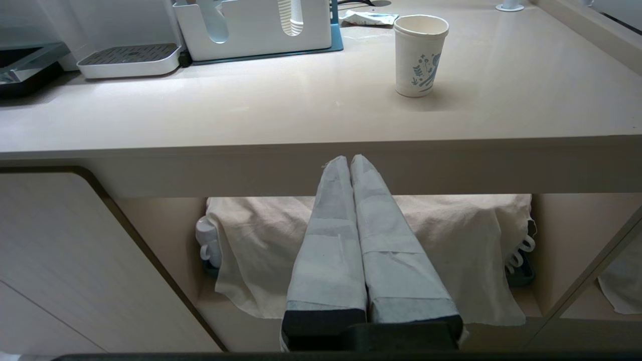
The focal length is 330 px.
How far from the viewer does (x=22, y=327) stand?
0.951 meters

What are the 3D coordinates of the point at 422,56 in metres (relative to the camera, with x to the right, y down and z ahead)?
(0.131, -0.170, 0.428)

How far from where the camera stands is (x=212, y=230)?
74.7 cm

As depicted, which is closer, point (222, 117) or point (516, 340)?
point (222, 117)

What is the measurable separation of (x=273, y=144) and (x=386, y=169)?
15.1cm

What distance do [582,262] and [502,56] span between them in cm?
39.7

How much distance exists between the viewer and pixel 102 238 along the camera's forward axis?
58.6 cm

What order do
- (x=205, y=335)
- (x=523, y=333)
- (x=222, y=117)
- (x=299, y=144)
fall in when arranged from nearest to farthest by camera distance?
(x=299, y=144), (x=222, y=117), (x=523, y=333), (x=205, y=335)

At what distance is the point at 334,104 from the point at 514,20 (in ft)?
1.577

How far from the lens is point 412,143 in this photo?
0.402m

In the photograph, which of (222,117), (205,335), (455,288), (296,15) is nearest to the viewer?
(222,117)

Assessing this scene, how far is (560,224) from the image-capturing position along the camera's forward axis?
64.2 centimetres

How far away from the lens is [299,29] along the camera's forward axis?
60.9 cm

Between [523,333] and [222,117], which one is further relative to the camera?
[523,333]

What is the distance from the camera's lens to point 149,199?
2.022 ft

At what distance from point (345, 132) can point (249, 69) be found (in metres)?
0.277

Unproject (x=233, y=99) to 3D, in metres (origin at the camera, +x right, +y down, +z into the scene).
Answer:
(-0.141, -0.138, 0.518)

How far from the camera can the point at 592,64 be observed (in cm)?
50.1

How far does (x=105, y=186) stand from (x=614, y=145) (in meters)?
0.699

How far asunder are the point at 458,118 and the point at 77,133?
21.45 inches

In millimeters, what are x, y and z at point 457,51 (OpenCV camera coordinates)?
(241, -238, 577)

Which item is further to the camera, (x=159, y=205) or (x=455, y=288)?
(x=455, y=288)

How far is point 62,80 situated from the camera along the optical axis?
633 mm
